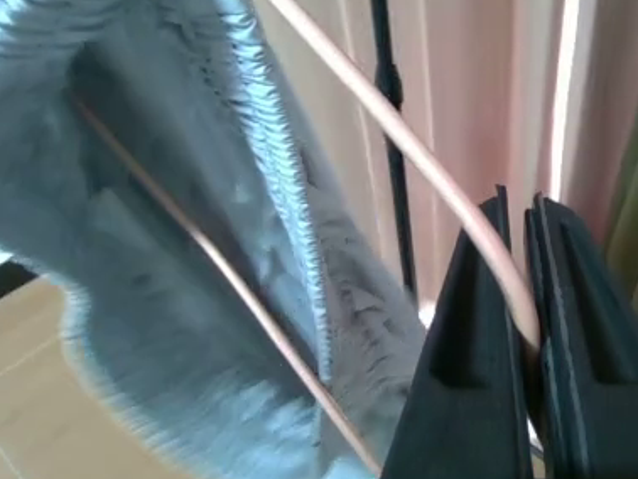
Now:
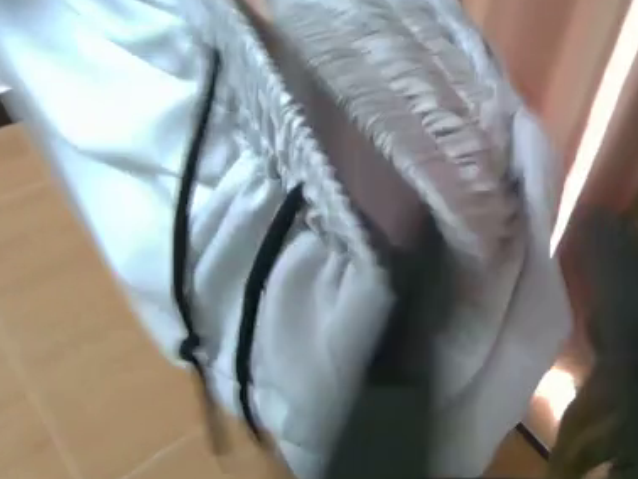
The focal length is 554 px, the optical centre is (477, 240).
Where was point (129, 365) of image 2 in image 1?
out of view
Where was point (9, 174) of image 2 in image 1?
[21, 338]
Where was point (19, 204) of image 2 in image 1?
[35, 365]
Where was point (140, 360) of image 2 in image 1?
out of view
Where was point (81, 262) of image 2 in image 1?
[102, 407]
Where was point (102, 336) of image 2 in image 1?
[133, 477]
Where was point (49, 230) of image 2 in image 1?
[67, 383]
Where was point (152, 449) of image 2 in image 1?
out of view
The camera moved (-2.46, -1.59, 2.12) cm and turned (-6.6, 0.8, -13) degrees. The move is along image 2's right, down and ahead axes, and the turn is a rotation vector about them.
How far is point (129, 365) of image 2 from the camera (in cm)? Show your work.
Match in image 1: out of view, so can't triangulate
Depth by eye ≈ 113.3 cm
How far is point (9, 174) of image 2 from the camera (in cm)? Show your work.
Match in image 1: (21, 338)
Lens distortion: small
Without the rotation = (21, 338) rotated by (6.6, -0.8, 13) degrees = (6, 168)
Shift in y = 168 − 174 = -6 px, too small to triangulate
Depth by eye ≈ 135.5 cm
